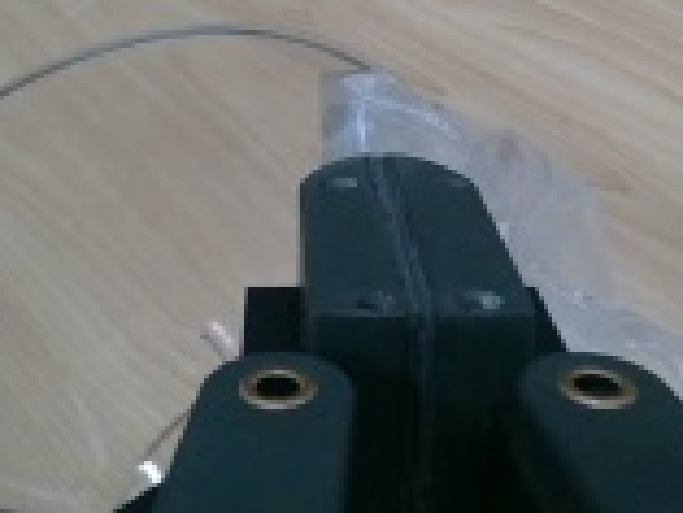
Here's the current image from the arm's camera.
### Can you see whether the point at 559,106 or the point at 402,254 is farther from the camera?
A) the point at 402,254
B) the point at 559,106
B

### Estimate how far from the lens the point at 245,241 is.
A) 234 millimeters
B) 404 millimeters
B

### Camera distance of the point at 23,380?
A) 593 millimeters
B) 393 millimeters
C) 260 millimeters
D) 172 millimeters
B

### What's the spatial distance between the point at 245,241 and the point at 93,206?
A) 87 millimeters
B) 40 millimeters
A

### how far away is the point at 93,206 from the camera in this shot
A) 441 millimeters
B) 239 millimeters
A

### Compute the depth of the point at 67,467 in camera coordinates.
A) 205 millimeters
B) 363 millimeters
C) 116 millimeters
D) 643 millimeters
B

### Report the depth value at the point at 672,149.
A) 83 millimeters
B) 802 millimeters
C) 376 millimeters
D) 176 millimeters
C

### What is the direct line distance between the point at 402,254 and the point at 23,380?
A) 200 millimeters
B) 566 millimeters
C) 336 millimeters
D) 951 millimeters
C

